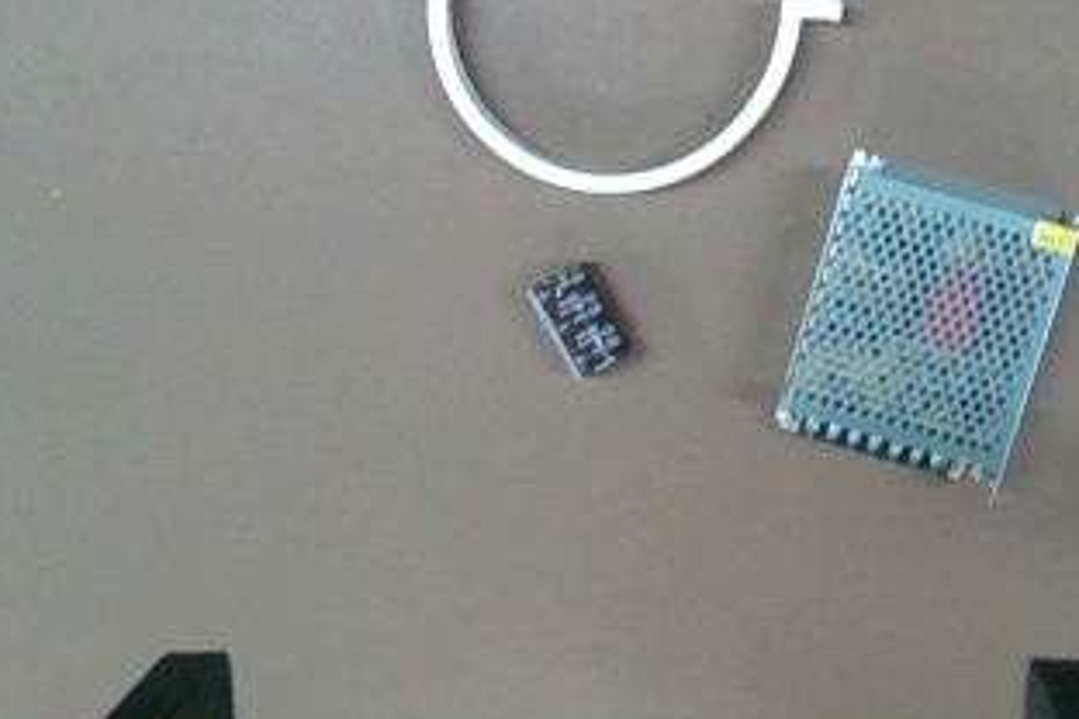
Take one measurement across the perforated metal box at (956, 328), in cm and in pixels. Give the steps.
Actual size ~ 10.0 cm
Opposite edges: (815, 286), (1040, 353)
Apparent size = sqrt((1040 - 815)**2 + (353 - 286)**2) = 235 px
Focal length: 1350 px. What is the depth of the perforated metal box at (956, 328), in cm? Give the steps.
Depth = focal length * actual size / apparent size = 1350 * 10.0 / 235 = 57.4 cm
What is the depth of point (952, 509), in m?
0.619
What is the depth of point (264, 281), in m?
0.627
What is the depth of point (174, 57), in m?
0.617
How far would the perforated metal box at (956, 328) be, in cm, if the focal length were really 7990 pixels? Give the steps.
Depth = focal length * actual size / apparent size = 7990 * 10.0 / 235 = 340.0 cm
